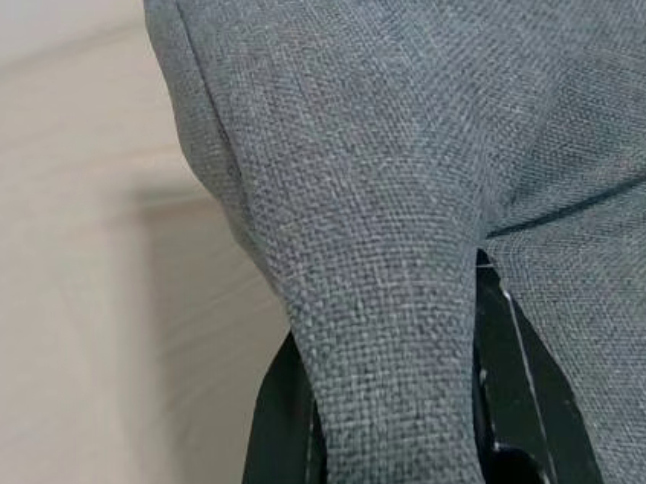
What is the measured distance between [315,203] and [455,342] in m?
0.02

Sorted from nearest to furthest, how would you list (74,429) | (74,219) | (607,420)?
(607,420), (74,429), (74,219)

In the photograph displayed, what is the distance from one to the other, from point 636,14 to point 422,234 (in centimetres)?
9.0

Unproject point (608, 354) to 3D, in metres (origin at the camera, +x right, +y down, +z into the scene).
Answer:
(0.046, 0.018, 0.101)

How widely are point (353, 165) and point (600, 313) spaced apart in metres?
0.06

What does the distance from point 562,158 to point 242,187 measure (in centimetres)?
6.0

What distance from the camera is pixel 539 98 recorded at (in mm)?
106

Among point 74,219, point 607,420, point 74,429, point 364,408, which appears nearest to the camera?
point 364,408

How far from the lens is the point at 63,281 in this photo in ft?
1.97

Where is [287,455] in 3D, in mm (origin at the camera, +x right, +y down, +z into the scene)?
(-4, 22, 66)

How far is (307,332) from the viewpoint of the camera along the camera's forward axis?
0.07 metres

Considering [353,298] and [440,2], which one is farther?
[440,2]

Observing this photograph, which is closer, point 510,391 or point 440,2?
point 510,391

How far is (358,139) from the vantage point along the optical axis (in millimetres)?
81

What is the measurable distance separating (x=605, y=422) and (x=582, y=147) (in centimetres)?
4.9

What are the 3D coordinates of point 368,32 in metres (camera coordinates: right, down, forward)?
(0.007, -0.032, 0.093)

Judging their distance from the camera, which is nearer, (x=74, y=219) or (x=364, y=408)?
(x=364, y=408)

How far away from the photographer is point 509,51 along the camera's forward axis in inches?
4.08

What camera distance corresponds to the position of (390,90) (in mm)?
86

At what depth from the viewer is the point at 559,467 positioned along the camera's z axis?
6.4 cm

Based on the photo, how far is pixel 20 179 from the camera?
2.318 feet

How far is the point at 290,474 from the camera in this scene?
65 mm
